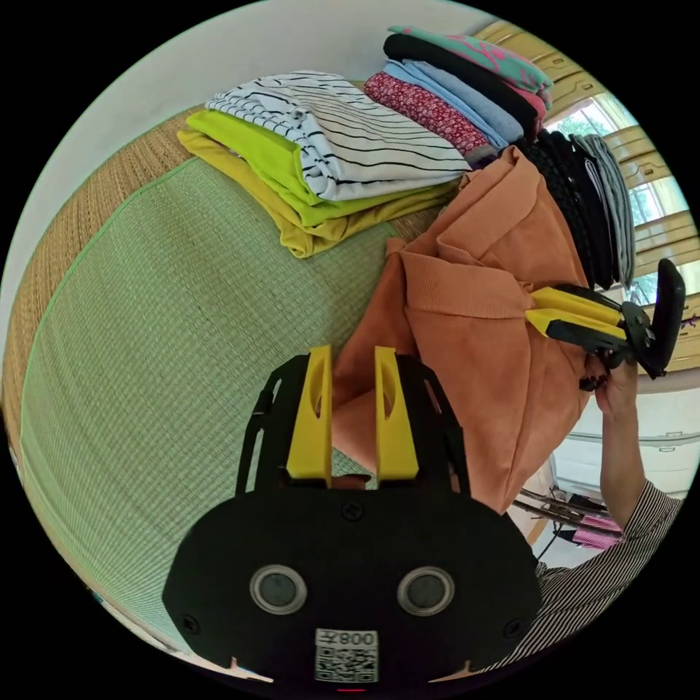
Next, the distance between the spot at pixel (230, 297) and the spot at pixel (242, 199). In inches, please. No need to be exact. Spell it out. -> five inches
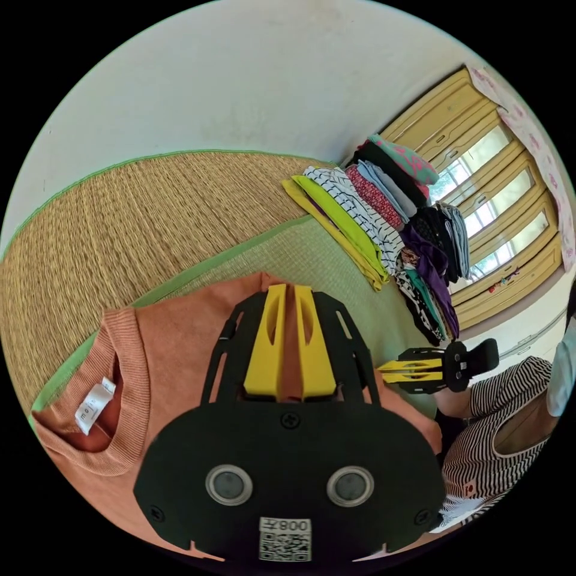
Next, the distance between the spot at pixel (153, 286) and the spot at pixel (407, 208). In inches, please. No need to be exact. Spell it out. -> forty-one inches
